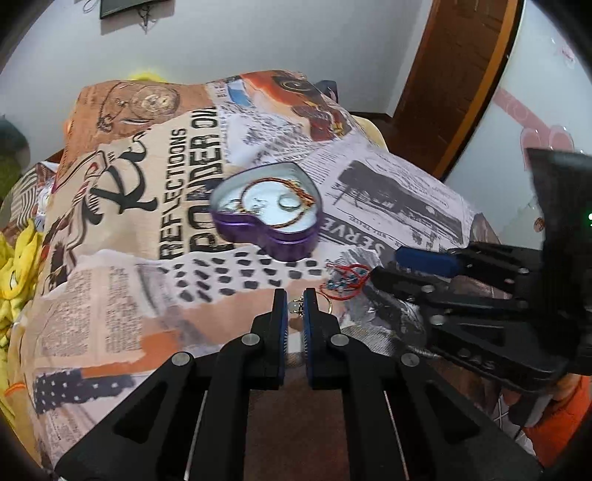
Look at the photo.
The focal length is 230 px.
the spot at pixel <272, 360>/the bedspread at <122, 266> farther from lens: The bedspread at <122, 266>.
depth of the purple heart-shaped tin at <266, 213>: 19.3 cm.
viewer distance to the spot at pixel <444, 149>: 145.5 cm.
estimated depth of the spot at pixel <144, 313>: 12.0 cm.
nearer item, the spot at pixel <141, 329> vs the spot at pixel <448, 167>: The spot at pixel <141, 329>.
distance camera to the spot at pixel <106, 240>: 14.9 cm.
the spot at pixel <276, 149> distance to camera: 29.5 cm.
